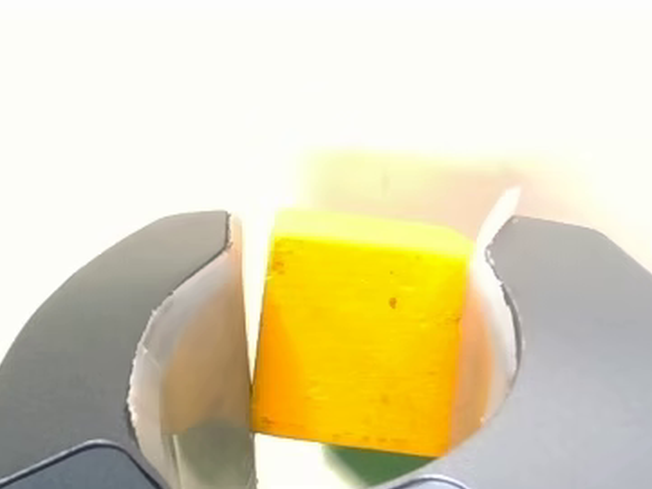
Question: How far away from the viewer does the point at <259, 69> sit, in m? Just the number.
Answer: 0.176

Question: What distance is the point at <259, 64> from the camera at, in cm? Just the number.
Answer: 17.6

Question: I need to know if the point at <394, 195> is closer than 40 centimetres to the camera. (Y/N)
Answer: Y

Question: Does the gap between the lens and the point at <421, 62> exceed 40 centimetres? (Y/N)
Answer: N

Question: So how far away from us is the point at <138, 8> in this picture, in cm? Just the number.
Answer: 17.2

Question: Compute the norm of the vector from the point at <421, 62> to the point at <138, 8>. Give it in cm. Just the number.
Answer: 7.0

